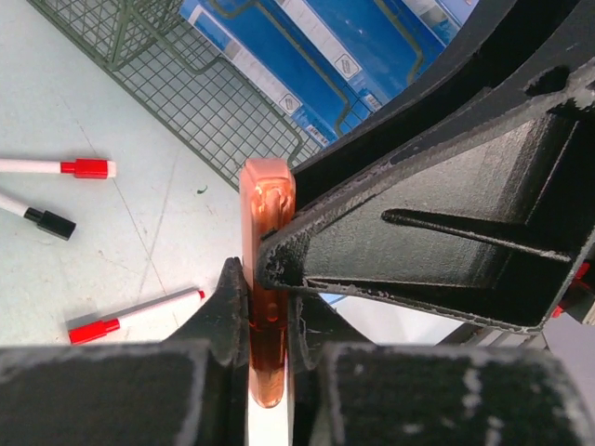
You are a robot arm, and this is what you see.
Looking through the camera, pixel (x=282, y=39) is about 27.9 cm away.
Of pixel (x=133, y=134) and pixel (x=585, y=228), the more distant from the viewpoint is pixel (x=133, y=134).
Of pixel (x=341, y=330) and pixel (x=322, y=61), the one nearer the lens is pixel (x=341, y=330).
Pixel (x=291, y=280) is at a depth of 10.4 cm.
